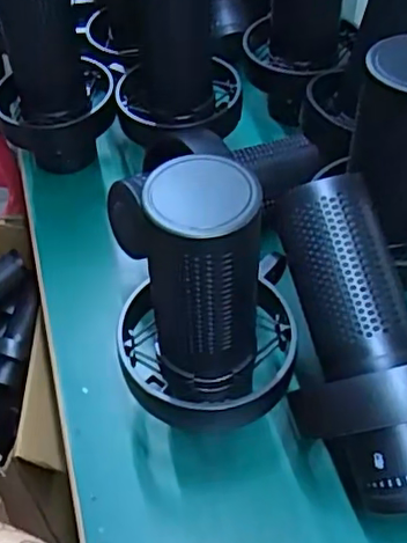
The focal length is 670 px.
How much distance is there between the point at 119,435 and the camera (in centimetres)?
41.9

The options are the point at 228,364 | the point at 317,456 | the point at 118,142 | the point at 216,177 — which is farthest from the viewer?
the point at 118,142

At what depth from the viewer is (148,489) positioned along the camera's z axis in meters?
0.40

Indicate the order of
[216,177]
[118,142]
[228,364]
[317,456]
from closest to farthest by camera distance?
[216,177] → [228,364] → [317,456] → [118,142]

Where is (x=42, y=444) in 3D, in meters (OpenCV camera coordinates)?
(-0.190, 0.203, 0.788)

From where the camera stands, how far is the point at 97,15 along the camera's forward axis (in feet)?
2.01

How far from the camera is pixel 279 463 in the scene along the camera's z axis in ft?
1.31

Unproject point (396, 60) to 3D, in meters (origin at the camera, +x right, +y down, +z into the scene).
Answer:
(0.100, -0.110, 0.360)

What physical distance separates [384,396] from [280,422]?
0.10 meters

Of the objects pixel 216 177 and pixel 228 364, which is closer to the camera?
pixel 216 177

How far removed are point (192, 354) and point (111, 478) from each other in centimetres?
9.9

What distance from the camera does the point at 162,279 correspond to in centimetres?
39.6

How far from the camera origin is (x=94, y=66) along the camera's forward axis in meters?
0.55

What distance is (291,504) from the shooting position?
39.3 cm

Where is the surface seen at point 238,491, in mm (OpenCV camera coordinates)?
(19, 125, 394)

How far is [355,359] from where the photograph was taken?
0.35 metres

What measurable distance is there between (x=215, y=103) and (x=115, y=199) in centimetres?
13.9

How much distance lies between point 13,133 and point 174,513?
309 mm

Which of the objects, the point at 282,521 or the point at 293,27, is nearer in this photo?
the point at 282,521

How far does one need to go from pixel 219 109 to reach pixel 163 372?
0.760ft

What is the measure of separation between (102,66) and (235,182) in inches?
11.90

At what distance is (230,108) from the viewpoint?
51.0 centimetres

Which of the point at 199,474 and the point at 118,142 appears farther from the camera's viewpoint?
the point at 118,142
